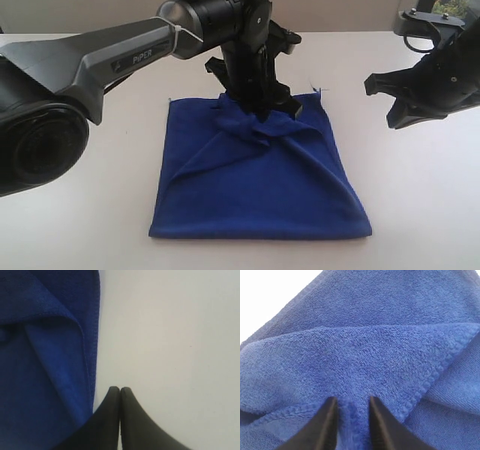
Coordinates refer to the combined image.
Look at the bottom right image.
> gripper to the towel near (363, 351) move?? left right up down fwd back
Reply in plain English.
It needs 7mm to the right, 28mm up and 31mm forward.
